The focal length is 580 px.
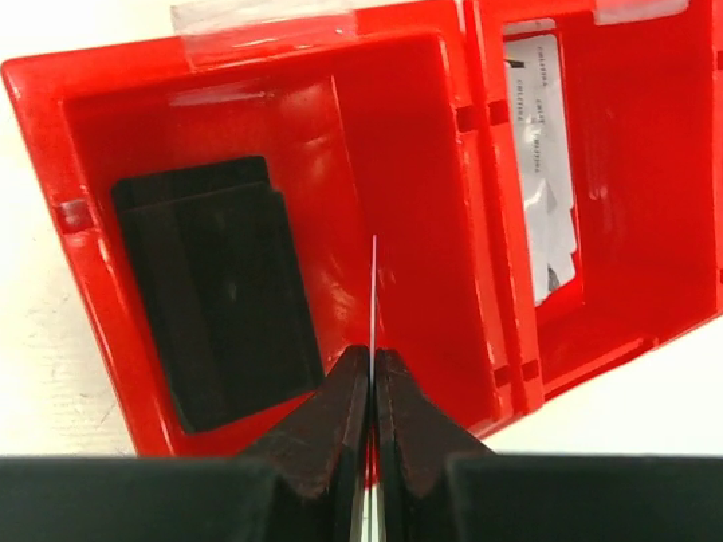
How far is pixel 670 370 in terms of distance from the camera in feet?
1.22

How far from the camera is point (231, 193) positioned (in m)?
0.21

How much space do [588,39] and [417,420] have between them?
0.24 metres

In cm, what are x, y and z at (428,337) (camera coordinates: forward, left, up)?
(22.9, -2.7, -2.6)

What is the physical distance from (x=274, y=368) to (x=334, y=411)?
5.64 inches

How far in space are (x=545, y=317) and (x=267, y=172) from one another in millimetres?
166

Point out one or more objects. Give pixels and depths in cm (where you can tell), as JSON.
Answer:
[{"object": "red bin", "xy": [86, 286], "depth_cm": 13.7}, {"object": "thin pale card", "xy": [373, 294]}, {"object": "white card", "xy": [545, 165], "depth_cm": 27.7}]

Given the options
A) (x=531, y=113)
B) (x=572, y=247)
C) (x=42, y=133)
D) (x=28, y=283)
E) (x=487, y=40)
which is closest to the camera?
(x=42, y=133)

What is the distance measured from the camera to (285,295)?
0.23m

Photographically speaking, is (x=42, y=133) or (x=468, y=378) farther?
(x=468, y=378)

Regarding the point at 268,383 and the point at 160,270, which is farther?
the point at 268,383

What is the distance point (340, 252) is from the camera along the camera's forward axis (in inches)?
9.75

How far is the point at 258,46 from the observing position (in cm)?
14.2

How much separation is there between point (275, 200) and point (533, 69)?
0.455ft

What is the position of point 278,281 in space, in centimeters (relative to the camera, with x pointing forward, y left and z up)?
(22.9, 3.2, -0.4)

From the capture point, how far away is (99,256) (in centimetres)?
13.7

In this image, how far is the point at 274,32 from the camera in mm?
143

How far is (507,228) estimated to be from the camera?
18.5cm
